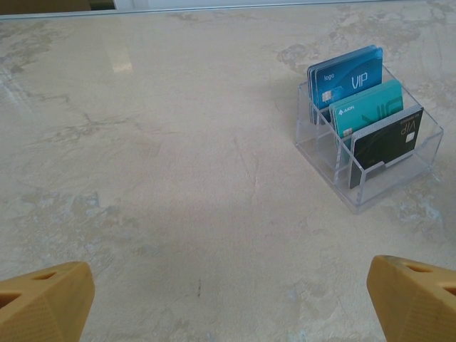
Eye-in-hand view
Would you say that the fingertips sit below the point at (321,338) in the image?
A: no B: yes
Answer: A: no
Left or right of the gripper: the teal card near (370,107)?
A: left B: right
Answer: B: right
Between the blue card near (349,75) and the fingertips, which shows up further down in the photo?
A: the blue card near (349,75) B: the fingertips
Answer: B: the fingertips
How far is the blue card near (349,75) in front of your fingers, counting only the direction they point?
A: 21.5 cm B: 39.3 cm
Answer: A: 21.5 cm
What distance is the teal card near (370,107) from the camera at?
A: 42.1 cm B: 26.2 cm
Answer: B: 26.2 cm
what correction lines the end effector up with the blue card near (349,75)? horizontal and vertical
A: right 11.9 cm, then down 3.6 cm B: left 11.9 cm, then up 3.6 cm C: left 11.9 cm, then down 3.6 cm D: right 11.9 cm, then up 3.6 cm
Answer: D: right 11.9 cm, then up 3.6 cm
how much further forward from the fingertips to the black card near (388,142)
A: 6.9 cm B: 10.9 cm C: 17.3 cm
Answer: C: 17.3 cm
